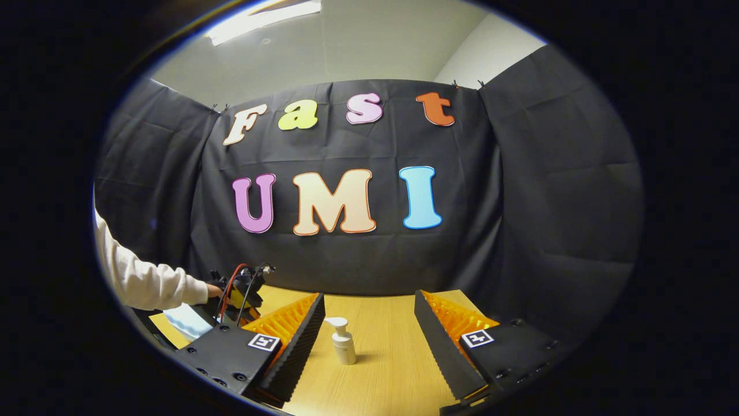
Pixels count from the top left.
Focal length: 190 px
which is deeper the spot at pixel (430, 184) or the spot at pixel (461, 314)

the spot at pixel (430, 184)

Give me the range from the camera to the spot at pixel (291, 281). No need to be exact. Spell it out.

seven hundred ninety millimetres

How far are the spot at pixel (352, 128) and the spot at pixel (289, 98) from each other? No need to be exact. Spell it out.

six hundred twenty-one millimetres

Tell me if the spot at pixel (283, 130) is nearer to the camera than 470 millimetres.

no

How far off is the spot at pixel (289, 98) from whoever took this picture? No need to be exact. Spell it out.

nine hundred seventy-four millimetres

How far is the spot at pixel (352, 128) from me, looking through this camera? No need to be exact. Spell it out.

eight hundred eighty millimetres

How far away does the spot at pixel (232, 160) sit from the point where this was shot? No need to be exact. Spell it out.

eight hundred fifty-three millimetres

